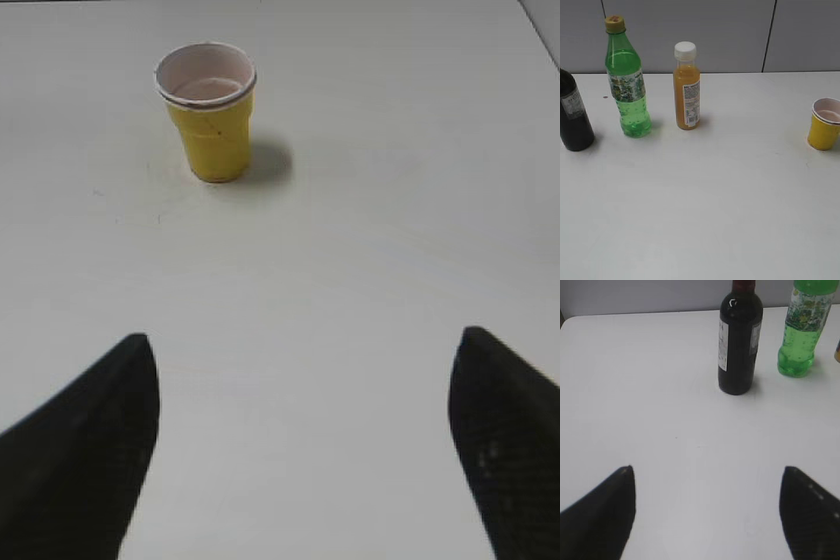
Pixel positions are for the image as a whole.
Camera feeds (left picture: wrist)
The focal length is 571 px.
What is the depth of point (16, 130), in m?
0.477
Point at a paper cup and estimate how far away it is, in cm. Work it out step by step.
Location: (210, 111)
Edge pixels: (191, 44), (244, 171)
Size in pixels = √((244 − 191)² + (171 − 44)²) = 138 px
True size ≈ 9.8 cm
Distance from the camera = focal length × true size / size in pixels = 571 × 9.8 / 138 = 40.5 cm
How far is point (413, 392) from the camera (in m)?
0.344
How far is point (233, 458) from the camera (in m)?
0.318
